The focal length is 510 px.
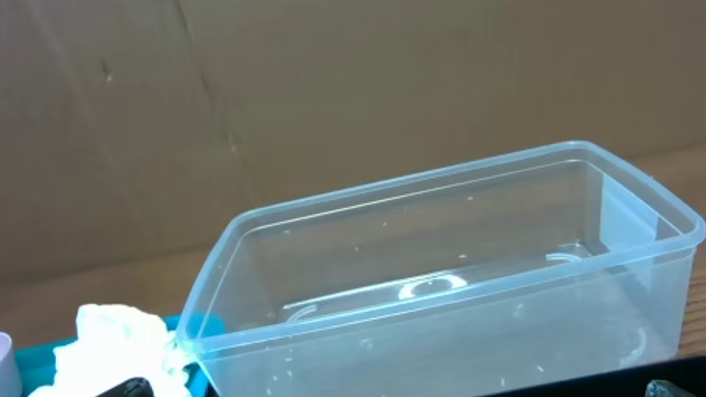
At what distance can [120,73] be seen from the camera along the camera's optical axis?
580 mm

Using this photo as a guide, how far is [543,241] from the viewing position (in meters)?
0.451

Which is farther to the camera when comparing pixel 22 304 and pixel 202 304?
pixel 22 304

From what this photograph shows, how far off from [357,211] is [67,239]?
1.417 ft

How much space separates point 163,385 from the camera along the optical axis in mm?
373

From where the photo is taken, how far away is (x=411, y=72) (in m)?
0.571

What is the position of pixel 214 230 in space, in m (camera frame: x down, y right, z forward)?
(0.041, -0.173, 0.656)

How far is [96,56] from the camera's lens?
573 millimetres

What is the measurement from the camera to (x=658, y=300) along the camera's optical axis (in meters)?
0.279

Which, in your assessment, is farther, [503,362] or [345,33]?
[345,33]

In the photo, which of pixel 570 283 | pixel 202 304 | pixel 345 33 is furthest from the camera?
pixel 345 33

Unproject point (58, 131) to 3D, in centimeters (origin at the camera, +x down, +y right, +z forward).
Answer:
(-7.6, -33.5, 60.8)

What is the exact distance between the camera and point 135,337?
41.6cm

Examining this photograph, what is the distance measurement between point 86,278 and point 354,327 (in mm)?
509

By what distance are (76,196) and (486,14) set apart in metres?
0.528

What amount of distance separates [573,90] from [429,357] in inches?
16.36

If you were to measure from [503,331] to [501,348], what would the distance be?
0.014 metres

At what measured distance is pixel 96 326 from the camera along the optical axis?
0.422 m

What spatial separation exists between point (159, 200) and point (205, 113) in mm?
130

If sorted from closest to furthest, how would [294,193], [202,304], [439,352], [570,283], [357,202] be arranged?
1. [570,283]
2. [439,352]
3. [202,304]
4. [357,202]
5. [294,193]

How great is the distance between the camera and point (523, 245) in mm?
453

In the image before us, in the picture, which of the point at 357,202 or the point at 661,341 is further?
the point at 357,202

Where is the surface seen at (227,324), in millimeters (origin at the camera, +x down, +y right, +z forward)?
(90, -88, 362)
